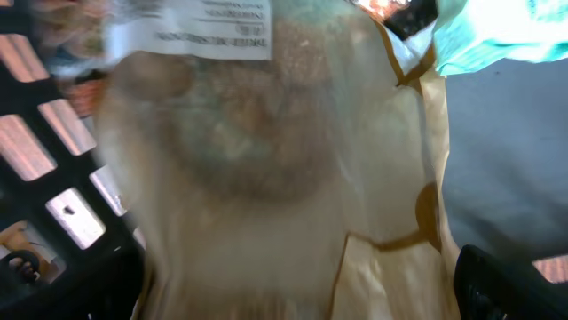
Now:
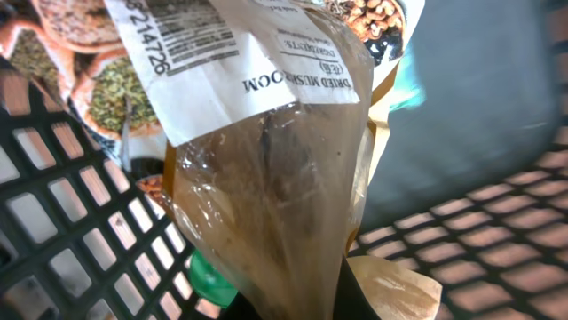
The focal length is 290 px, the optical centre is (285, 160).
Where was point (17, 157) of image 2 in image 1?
out of view
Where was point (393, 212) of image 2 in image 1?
[512, 242]
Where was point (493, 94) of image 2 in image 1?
out of view
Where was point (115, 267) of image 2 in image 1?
out of view
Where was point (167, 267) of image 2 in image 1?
out of view
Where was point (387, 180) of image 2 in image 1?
[515, 186]
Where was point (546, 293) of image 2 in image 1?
out of view
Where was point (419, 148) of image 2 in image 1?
out of view
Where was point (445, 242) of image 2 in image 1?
out of view
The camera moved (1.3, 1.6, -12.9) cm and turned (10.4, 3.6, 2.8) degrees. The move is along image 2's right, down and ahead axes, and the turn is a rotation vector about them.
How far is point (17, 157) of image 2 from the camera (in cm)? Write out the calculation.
In image 1: out of view, so can't triangulate
Depth ≈ 15.2 cm
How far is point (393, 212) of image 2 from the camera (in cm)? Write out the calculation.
In image 1: (512, 242)
Lens distortion: small
Without the rotation = (512, 242) rotated by (-10.4, -3.6, -2.8) degrees = (503, 286)
Disparity in x = 503 − 393 = 110 px
Pixels from centre = 503 − 285 = 218 px
Depth = (focal length × move right − pixels from centre × move ahead) / disparity = (290 × 1.3 − 218 × (-12.9)) / 110 = (377 − (-2812.2)) / 110 = 3189.2 / 110 = 29.0 cm
